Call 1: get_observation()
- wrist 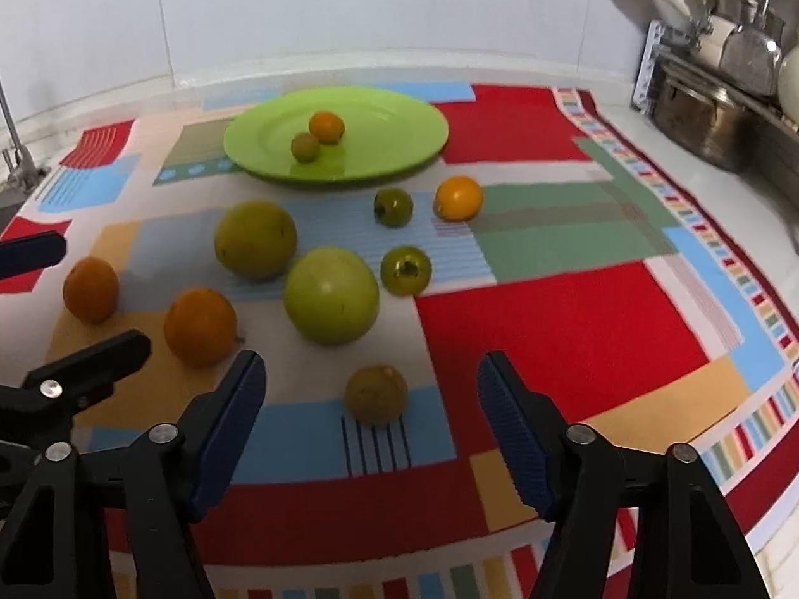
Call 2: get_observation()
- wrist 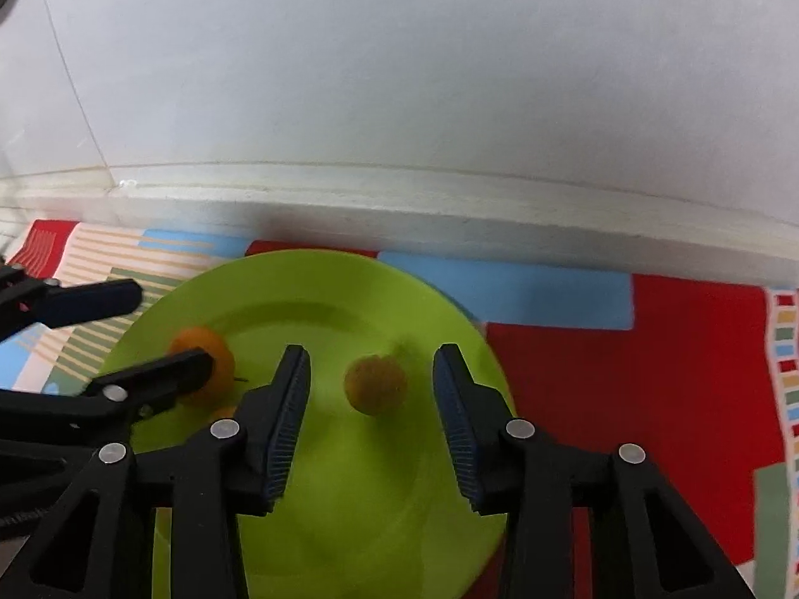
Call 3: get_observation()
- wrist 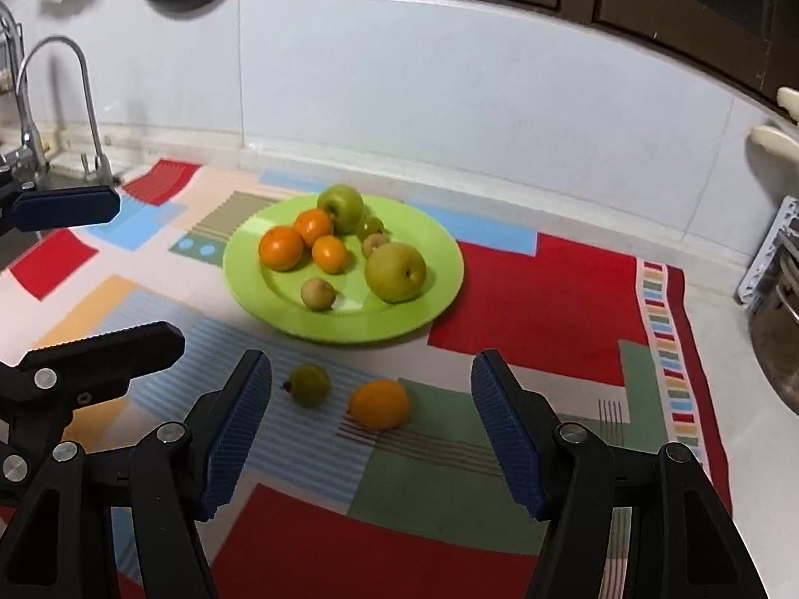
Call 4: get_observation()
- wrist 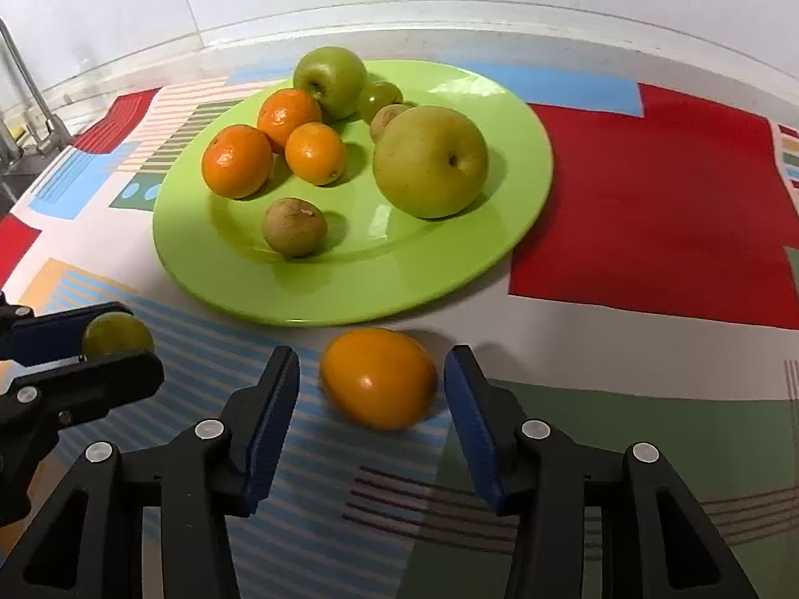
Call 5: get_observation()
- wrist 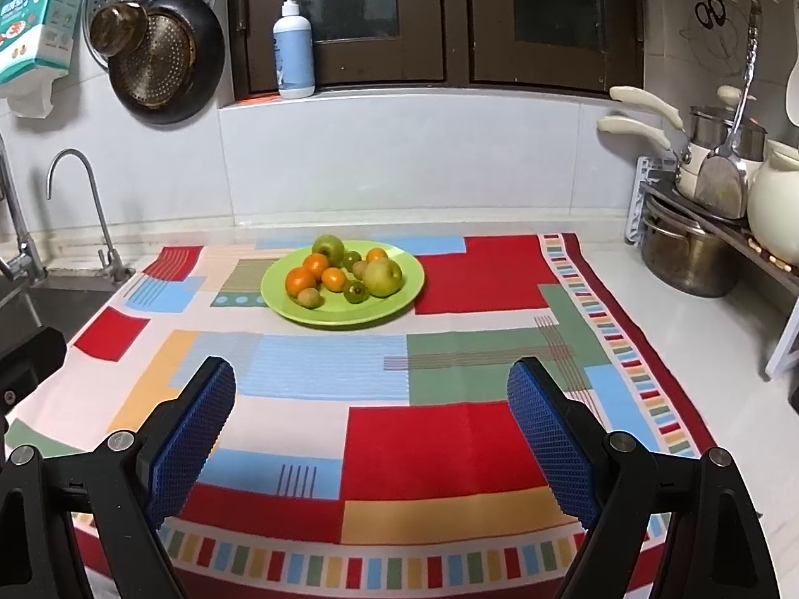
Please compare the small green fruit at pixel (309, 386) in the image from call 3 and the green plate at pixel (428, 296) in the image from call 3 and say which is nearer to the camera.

small green fruit

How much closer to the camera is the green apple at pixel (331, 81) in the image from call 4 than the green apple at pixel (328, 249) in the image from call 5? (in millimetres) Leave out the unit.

335

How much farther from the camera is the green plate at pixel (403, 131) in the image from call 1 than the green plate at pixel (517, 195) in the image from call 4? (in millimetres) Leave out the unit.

216

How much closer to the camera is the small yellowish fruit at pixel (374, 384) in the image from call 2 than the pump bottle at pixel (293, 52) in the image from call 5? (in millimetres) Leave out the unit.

373

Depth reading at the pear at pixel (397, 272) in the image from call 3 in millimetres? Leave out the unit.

301

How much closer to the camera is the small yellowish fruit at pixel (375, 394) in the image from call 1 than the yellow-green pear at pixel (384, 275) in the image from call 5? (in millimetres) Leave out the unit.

323

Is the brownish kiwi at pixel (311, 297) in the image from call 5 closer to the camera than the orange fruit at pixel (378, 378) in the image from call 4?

No

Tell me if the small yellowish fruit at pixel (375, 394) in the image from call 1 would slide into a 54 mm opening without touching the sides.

Yes

